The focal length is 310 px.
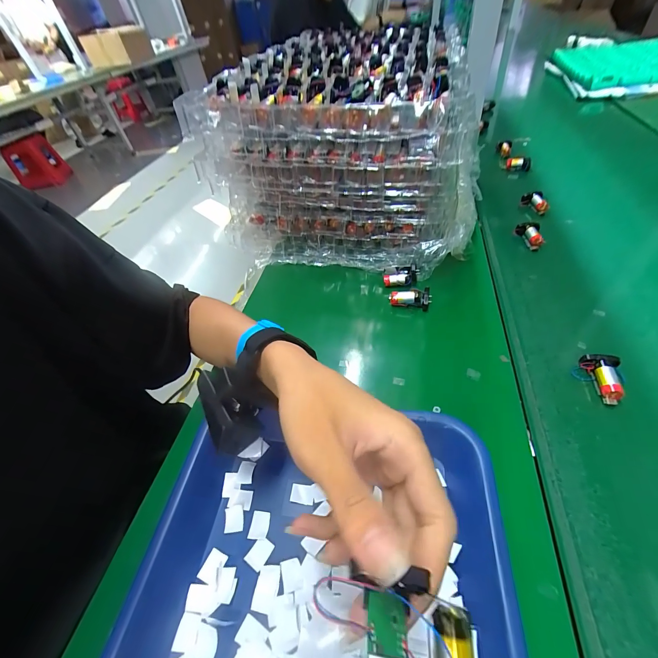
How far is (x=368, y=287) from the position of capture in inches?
19.10

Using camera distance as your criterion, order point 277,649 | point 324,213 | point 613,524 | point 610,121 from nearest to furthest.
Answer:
point 277,649, point 613,524, point 324,213, point 610,121

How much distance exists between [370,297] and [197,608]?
410mm

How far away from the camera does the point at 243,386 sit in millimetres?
232

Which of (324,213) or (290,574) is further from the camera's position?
(324,213)

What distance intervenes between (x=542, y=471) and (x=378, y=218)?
1.082 ft

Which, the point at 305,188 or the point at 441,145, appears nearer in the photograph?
the point at 441,145

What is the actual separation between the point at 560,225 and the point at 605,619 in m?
0.516

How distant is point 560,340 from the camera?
0.362 m

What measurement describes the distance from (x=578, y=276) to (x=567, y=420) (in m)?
0.242

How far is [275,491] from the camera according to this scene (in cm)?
27.1

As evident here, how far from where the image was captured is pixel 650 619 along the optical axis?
8.16 inches

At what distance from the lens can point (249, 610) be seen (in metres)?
0.221

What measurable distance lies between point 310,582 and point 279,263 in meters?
0.399

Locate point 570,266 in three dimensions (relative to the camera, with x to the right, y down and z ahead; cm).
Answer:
(34.9, -9.0, 44.7)

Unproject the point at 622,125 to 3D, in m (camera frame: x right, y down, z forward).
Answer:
(0.754, -0.522, 0.792)

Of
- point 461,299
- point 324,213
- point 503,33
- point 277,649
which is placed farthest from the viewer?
point 503,33

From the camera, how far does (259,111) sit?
0.343 m

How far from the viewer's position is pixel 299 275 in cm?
50.1

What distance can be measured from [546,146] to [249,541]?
4.220 ft

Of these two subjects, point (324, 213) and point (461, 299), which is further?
point (461, 299)

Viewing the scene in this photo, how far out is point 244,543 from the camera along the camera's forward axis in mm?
248

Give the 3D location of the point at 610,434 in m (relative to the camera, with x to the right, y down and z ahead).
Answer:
(0.259, 0.097, 0.284)
